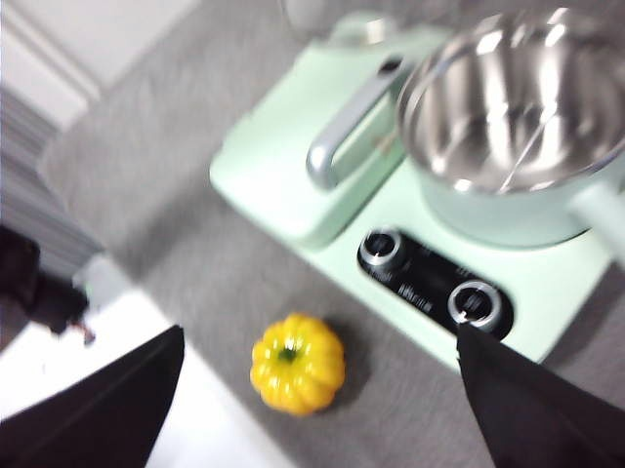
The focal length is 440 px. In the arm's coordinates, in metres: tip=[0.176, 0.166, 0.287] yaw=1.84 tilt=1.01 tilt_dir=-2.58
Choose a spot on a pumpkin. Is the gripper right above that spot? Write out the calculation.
Pumpkin: pixel (296, 363)
Where the gripper would land: (465, 453)
Offset right in the image ≈ -0.115 m
Offset up in the image ≈ 0.064 m
Image right, in the arm's axes = (cos(yaw), sin(yaw)) = (cos(1.84), sin(1.84)) = (-0.266, 0.964)
Image up, in the arm's axes = (-sin(yaw), cos(yaw)) = (-0.964, -0.266)
Move = offset right * image right + offset up * image up = -0.115 * (-0.266, 0.964) + 0.064 * (-0.964, -0.266) = (-0.031, -0.128) m
Target = tip + move = (0.176, 0.166) + (-0.031, -0.128) = (0.145, 0.038) m
Length of the move = sqrt((-0.031)^2 + (-0.128)^2) = 0.132 m
Lined up (within 0.02 m)? 0.132 >= 0.02, so no
